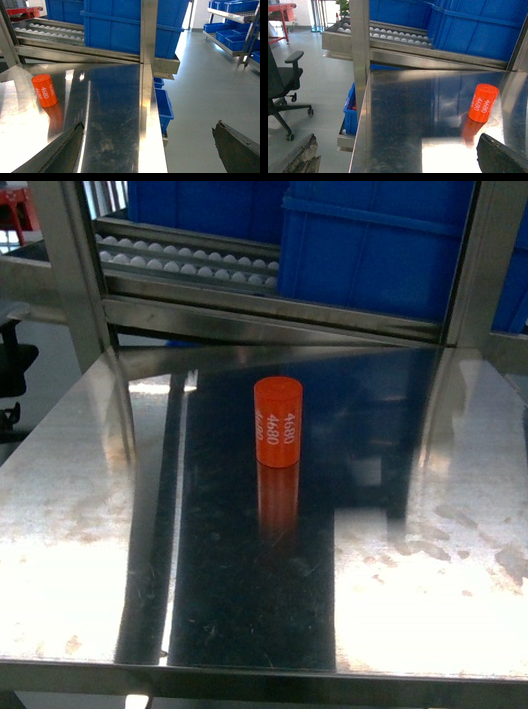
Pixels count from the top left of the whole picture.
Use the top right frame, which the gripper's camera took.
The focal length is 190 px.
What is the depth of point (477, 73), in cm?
73.2
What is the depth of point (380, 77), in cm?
68.6
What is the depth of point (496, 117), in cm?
47.4
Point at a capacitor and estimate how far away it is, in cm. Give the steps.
Pixel: (483, 102)
Endpoints: (476, 122), (489, 84)
Apparent span = sqrt((489 - 476)^2 + (122 - 84)^2) = 40 px
True span: about 9.5 cm
Depth = focal length * true span / apparent span = 190 * 9.5 / 40 = 45.1 cm
